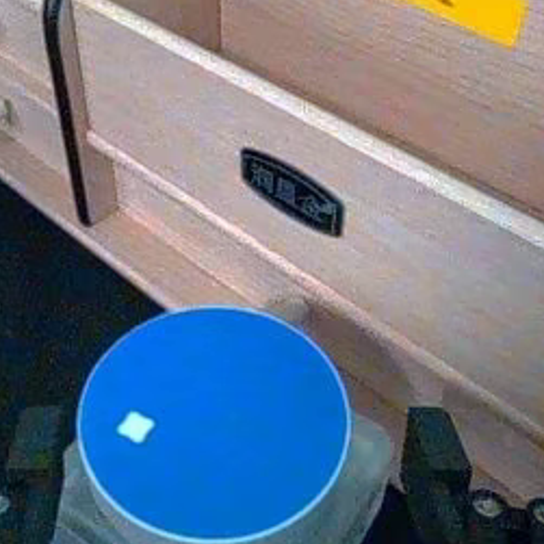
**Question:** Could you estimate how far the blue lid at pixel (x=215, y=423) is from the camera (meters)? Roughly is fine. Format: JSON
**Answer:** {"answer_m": 0.17}

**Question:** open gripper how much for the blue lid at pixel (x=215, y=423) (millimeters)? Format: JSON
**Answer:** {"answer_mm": 53}

